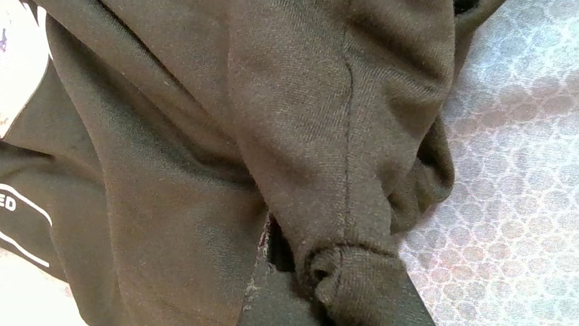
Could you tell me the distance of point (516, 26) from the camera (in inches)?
4.32

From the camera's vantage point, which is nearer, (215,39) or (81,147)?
(215,39)

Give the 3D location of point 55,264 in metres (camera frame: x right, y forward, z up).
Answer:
(-0.126, 0.183, -0.055)

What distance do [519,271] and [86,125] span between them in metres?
0.176

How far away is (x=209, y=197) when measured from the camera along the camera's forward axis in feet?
0.426

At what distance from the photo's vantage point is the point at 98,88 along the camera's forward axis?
13.4 centimetres

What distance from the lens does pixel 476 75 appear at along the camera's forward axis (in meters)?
0.115

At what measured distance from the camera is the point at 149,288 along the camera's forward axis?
148 millimetres

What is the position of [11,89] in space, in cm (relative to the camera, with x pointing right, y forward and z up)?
(-12.7, 15.5, 3.3)

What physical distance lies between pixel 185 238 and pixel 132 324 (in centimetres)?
6.7

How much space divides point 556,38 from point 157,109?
0.137 metres

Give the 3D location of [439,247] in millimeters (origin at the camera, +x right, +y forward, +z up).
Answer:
(58, 133, -33)

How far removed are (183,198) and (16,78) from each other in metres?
0.099

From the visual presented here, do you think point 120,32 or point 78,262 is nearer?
point 120,32

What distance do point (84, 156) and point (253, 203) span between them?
0.085 meters

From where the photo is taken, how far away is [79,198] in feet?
0.543

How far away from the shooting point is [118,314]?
0.172 meters

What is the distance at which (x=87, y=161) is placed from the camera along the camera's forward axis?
0.509 feet

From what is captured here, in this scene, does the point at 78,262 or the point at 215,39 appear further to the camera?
the point at 78,262

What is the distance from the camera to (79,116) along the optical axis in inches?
5.90

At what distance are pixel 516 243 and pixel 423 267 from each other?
1.34 inches
